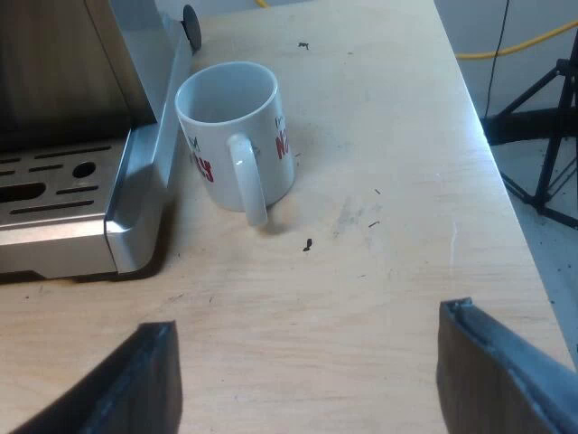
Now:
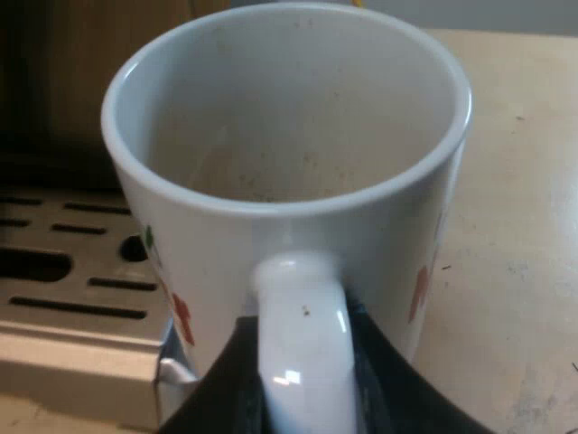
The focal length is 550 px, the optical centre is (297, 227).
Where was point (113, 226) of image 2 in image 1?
[68, 161]
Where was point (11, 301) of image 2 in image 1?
[10, 213]
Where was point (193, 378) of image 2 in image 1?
[127, 228]
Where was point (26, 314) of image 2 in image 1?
[22, 216]
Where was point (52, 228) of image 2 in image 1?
[29, 171]
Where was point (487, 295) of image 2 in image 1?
[324, 164]
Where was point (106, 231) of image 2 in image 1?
[64, 165]
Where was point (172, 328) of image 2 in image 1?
[111, 205]
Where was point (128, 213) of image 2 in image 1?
[78, 152]
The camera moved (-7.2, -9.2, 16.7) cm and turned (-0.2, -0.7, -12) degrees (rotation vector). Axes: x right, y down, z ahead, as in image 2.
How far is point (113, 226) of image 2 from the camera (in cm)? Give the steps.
In image 1: (68, 161)
Lens distortion: small
Corrected for the turn = (68, 161) rotated by (0.2, 0.7, 12) degrees = (94, 114)
Parallax in y = 114 - 226 = -112 px
Pixels from centre = 114 - 227 = -113 px
Depth = (focal length · move down - pixels from centre · move ahead) / parallax = (550 · (-9.2) - (-113) · 16.7) / (-112) = (-5060 - (-1887.1)) / (-112) = -3172.9 / (-112) = 28.3 cm
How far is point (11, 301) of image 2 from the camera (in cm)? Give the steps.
In image 1: (10, 213)
Lens distortion: small
Corrected for the turn = (10, 213) rotated by (0.2, 0.7, 12) degrees = (28, 153)
Parallax in y = 153 - 301 = -148 px
Pixels from centre = 153 - 227 = -74 px
Depth = (focal length · move down - pixels from centre · move ahead) / parallax = (550 · (-9.2) - (-74) · 16.7) / (-148) = (-5060 - (-1235.8)) / (-148) = -3824.2 / (-148) = 25.8 cm
